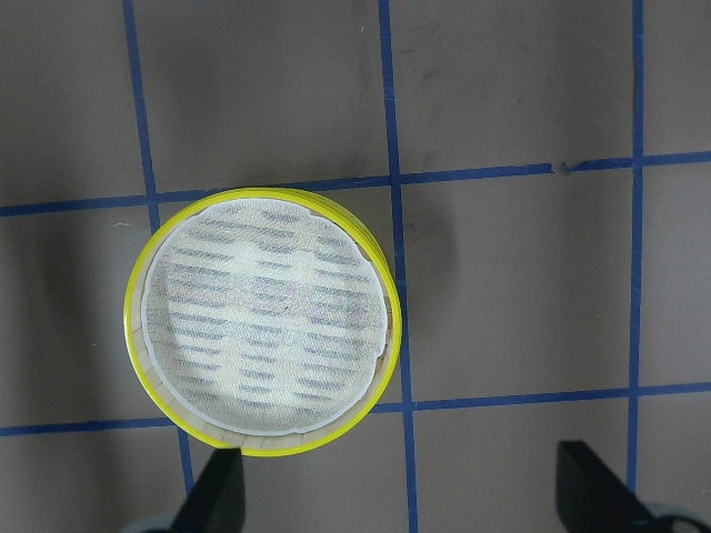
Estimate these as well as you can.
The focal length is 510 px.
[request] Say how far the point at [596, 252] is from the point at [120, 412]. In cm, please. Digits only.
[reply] 52.5
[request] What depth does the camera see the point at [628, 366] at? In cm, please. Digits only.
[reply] 53.5
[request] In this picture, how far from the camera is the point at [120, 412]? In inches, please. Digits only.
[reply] 21.7
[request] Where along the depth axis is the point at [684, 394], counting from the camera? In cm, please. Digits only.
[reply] 53.9
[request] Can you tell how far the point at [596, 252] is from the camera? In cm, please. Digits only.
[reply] 51.6
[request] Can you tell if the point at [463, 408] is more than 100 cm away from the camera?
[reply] no
